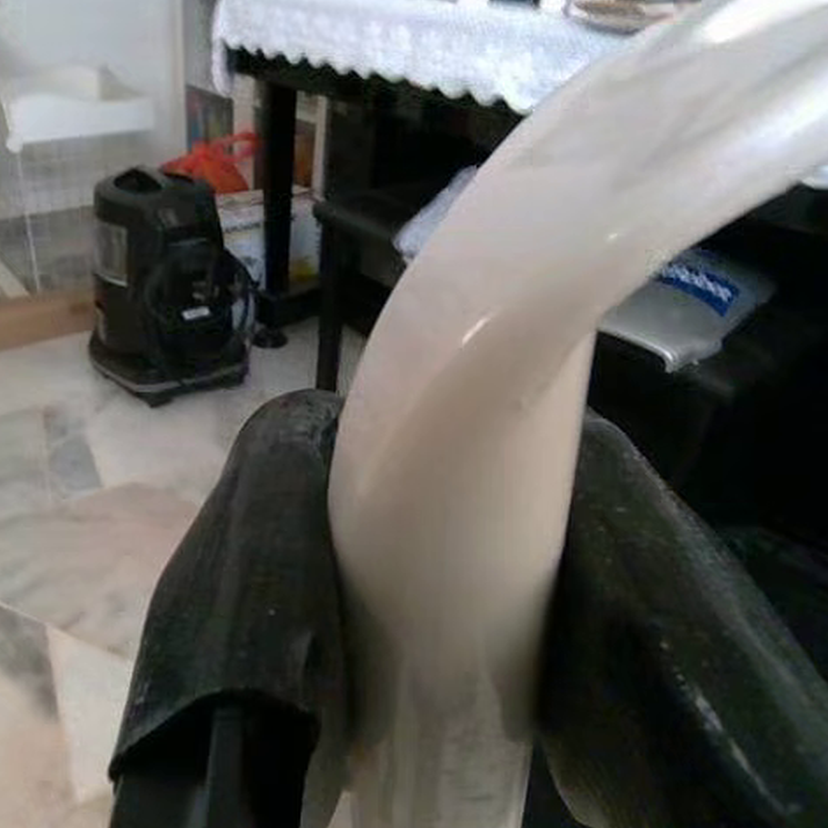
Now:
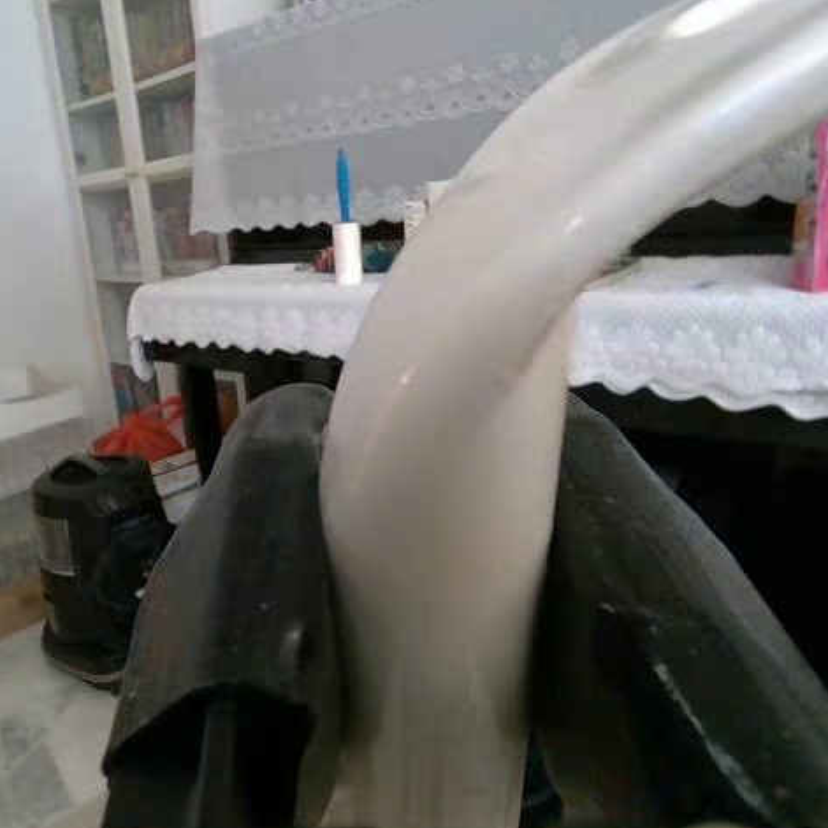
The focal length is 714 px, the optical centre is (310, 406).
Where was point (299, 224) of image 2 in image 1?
out of view
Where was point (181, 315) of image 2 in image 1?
[275, 20]
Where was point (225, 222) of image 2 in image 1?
out of view
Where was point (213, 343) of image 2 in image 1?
[305, 59]
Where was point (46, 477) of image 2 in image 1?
[109, 181]
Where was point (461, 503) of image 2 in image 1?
moved
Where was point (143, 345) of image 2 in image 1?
[227, 52]
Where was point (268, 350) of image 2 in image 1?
[363, 74]
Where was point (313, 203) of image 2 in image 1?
out of view
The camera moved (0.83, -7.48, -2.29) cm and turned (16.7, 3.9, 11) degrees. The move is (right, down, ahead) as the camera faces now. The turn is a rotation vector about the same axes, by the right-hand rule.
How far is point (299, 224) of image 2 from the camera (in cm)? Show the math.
Match in image 1: out of view, so can't triangulate
Estimated depth ≈ 134.8 cm
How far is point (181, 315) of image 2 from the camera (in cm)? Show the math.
Match in image 1: (275, 20)
Lens distortion: small
Without the rotation = (275, 20) rotated by (-16.7, -3.9, -11) degrees = (184, 272)
Shift in y = 272 - 315 = -43 px
Pixels from centre = 272 - 406 = -134 px
Depth = (focal length · move down - pixels from centre · move ahead) / shift = (714 · (-7.48) - (-134) · (-2.29)) / (-43) = (-5340.72 - 306.86) / (-43) = -5647.58 / (-43) = 131.3 cm
